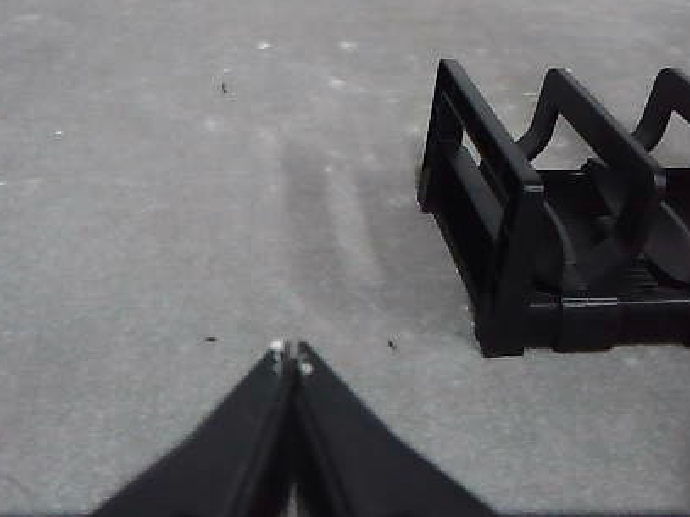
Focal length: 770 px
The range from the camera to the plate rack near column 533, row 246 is 285mm.
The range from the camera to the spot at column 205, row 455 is 92mm.
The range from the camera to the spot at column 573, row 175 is 395mm.
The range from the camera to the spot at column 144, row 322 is 310mm.
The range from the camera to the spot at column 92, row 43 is 548mm.
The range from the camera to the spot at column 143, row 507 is 80mm.
